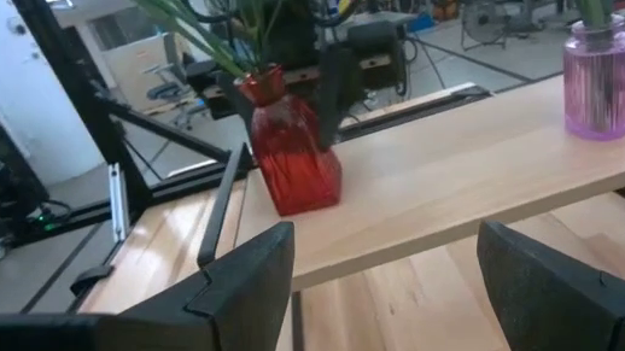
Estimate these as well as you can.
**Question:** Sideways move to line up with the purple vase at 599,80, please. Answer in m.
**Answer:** Approximately 0.166 m to the right.

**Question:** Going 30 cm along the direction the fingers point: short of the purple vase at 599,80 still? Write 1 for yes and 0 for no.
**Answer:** 0

